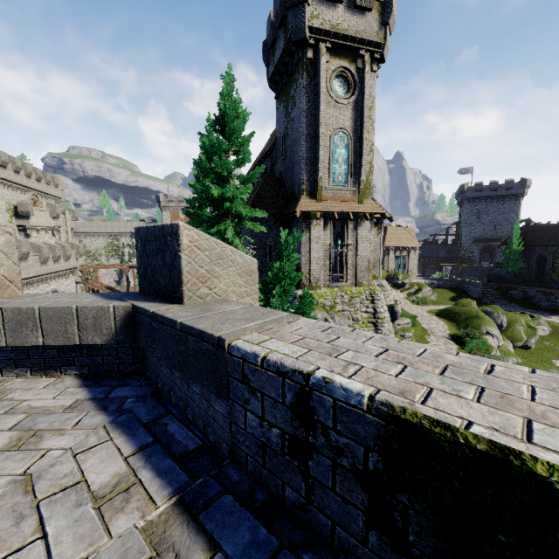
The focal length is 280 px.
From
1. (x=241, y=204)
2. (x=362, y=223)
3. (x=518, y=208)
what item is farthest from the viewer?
(x=518, y=208)

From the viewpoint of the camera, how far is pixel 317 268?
2030cm

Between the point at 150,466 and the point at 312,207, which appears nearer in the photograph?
the point at 150,466

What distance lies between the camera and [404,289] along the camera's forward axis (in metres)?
38.5

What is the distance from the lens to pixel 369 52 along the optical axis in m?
19.4

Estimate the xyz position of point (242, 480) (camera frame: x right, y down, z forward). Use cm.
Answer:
(-28, 153, 212)

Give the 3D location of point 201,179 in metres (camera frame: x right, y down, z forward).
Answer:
(-5.72, -7.32, 20.47)

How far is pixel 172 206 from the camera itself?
70.7m

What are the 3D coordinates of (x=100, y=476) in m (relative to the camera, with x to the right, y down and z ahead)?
(-1.40, 1.53, 2.18)

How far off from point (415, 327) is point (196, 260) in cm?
2703

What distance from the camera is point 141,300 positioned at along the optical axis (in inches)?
142

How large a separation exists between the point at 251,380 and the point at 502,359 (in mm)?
24637

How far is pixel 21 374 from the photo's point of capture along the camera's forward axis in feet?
12.3

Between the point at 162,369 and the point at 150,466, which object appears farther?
the point at 162,369

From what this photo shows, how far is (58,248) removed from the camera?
33500 mm

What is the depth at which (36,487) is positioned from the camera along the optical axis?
206cm

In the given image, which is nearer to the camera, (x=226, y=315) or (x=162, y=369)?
(x=226, y=315)

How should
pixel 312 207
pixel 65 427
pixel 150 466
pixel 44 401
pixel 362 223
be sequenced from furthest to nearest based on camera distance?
pixel 362 223 > pixel 312 207 > pixel 44 401 > pixel 65 427 > pixel 150 466

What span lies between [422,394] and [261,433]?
116 cm

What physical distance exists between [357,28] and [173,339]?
79.7 ft

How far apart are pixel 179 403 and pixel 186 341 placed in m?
0.86

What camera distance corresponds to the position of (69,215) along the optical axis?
1890 inches

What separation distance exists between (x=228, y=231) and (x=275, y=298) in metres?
8.77
